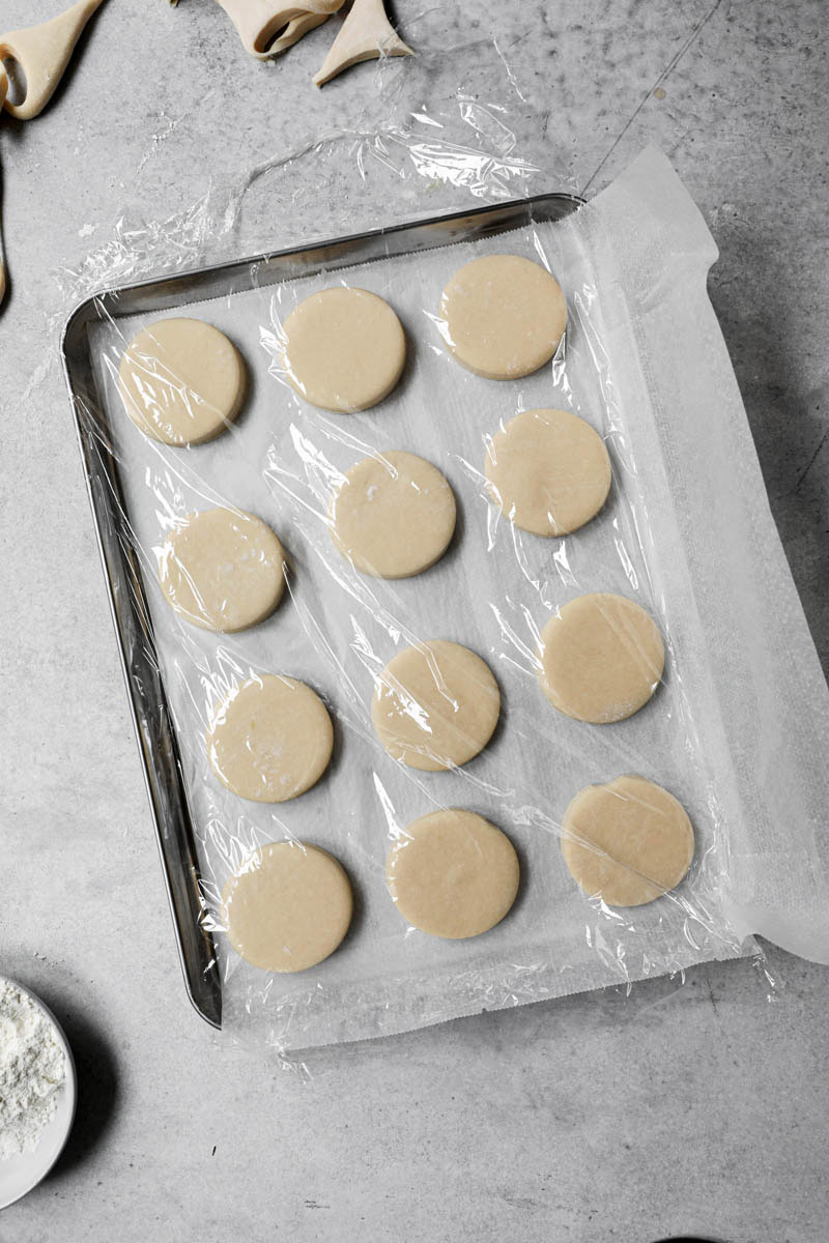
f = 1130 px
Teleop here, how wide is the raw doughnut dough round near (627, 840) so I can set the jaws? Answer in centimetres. The raw doughnut dough round near (627, 840): about 8.0 centimetres.
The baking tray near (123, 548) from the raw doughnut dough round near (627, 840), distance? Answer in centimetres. It's about 35.5 centimetres.
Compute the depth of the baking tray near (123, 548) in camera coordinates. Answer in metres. Somewhere near 0.699 metres.
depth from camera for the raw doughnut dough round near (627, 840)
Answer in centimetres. Close to 67.8 centimetres.
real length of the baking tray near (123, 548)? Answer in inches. It's 18.5 inches long.
